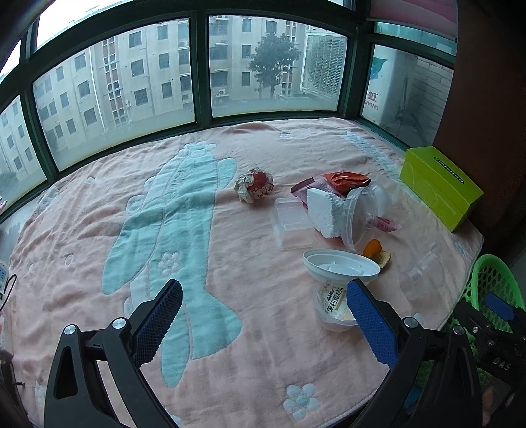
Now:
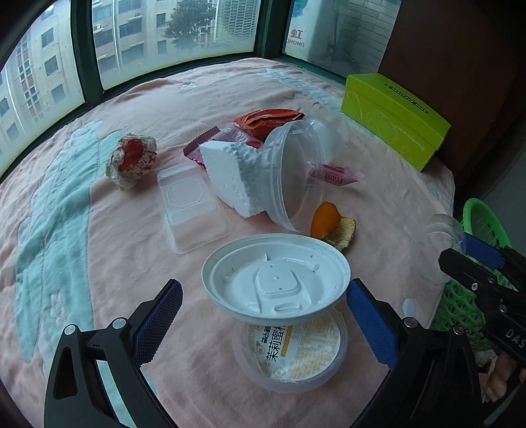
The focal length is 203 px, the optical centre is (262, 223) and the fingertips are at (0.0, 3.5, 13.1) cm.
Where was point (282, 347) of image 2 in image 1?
[337, 305]
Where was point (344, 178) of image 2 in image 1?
[389, 227]
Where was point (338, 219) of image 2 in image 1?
[380, 250]
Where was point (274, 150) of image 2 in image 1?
[351, 201]
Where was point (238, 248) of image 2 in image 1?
[319, 254]
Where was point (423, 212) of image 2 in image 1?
[444, 261]
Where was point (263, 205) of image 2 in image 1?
[339, 232]
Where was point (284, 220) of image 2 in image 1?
[350, 243]
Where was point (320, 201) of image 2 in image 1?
[371, 238]
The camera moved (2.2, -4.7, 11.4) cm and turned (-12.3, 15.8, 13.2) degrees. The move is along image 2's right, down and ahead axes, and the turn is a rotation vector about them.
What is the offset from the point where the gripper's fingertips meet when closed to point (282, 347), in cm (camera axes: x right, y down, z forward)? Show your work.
In image 1: (337, 305)
Lens distortion: large, but it has little effect on this depth
Without the rotation = (337, 305) rotated by (12.3, -15.8, -13.2) degrees = (286, 243)
Shift in y = 243 - 347 = -104 px
Pixels from centre = 243 - 223 = 20 px
Depth = (focal length * move down - pixels from centre * move ahead) / shift = (203 * (-4.7) - 20 * 11.4) / (-104) = (-954.1 - 228) / (-104) = -1182.1 / (-104) = 11.4 cm
Right of the camera: about 1.3 cm
Down from the camera: about 8.1 cm
Offset = (right, down, depth) - fingertips = (1.3, 8.1, 11.4) - (0.0, 3.5, 13.1) = (1.3, 4.6, -1.7) cm
Would the fingertips close on that exact spot? no
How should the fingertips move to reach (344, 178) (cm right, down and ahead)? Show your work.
In image 1: (389, 227)
Lens distortion: too large to triangulate
Estimated depth: about 20.1 cm
Right of the camera: about 8.8 cm
Down from the camera: about -4.8 cm
Offset = (right, down, depth) - fingertips = (8.8, -4.8, 20.1) - (0.0, 3.5, 13.1) = (8.8, -8.3, 7.0) cm
Would the fingertips close on that exact spot? no
